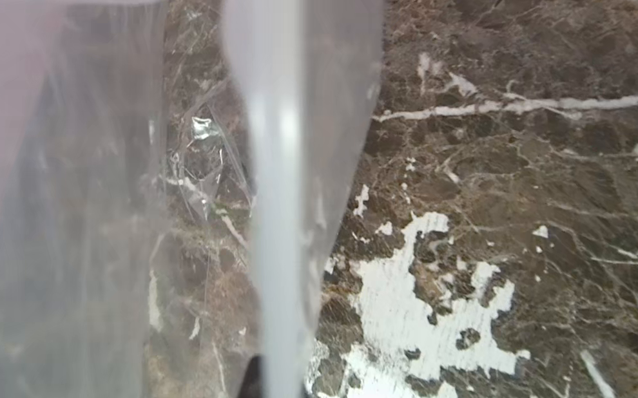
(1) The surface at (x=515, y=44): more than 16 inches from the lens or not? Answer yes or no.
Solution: no
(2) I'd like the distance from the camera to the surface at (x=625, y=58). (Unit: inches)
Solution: 10.0 inches
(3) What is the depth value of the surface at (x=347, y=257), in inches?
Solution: 12.2 inches
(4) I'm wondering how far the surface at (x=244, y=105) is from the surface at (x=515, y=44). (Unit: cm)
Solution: 20.1 centimetres
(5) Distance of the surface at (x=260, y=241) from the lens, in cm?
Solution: 33.7 centimetres
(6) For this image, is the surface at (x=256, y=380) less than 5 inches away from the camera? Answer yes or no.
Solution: yes
